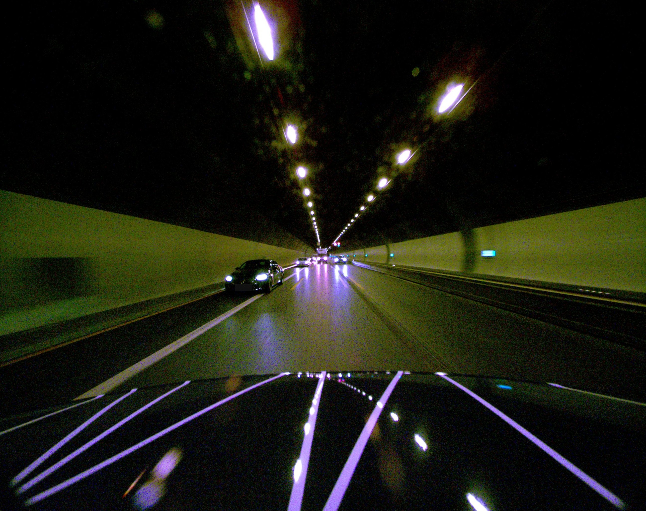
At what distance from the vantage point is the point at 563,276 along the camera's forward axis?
944 cm

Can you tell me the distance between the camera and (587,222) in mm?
8507

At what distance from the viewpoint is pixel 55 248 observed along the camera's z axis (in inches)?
226

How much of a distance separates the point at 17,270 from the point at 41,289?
605mm

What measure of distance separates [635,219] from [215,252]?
59.2 ft

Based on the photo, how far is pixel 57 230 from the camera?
5.75 metres

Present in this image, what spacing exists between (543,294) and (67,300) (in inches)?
584

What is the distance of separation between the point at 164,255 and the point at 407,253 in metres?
24.8

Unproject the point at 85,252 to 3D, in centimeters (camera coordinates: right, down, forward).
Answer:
(-678, -17, 645)

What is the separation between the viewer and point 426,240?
22088mm

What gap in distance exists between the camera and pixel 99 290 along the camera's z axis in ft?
22.0

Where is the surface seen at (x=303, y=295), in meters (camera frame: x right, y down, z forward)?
(-0.87, 1.60, 9.71)

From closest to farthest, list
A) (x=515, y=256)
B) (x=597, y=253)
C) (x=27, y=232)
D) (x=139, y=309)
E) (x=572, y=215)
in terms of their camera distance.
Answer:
(x=27, y=232) → (x=139, y=309) → (x=597, y=253) → (x=572, y=215) → (x=515, y=256)

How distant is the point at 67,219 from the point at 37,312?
235 cm

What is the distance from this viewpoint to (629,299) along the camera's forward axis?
685 cm

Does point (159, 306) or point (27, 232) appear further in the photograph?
point (159, 306)

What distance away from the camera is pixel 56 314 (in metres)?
5.53

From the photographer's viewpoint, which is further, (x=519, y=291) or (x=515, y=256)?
(x=515, y=256)

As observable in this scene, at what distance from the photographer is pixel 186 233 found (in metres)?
10.9

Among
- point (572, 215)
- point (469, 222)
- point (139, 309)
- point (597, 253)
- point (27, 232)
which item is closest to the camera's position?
point (27, 232)

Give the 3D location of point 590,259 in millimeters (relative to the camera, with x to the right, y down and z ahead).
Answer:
(10056, 65, 8574)

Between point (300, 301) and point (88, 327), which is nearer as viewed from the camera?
point (88, 327)

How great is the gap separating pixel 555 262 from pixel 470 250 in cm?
589
